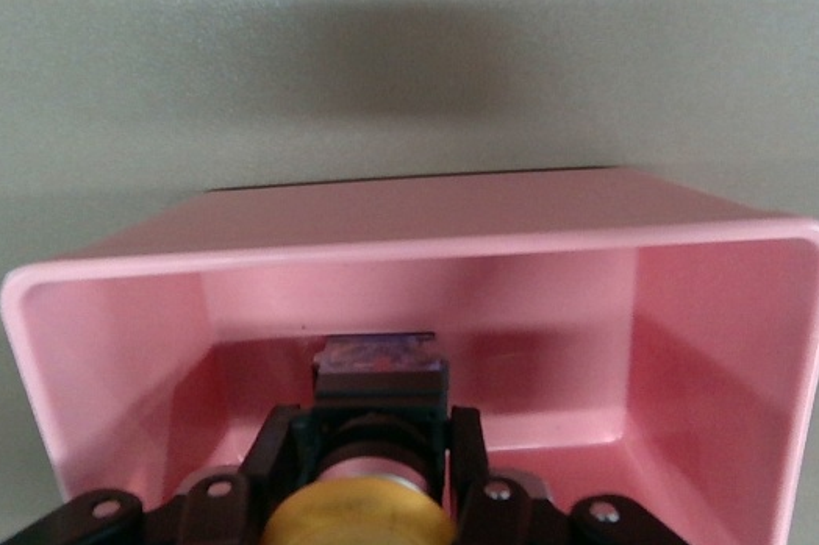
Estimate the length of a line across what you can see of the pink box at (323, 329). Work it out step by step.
Actual span ≈ 14.8 cm
Edge pixels: (4, 285), (812, 398)
Apparent span = √((812 − 4)² + (398 − 285)²) = 816 px
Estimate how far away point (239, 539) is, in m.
0.098
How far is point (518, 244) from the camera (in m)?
0.107
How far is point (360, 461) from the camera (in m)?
0.129
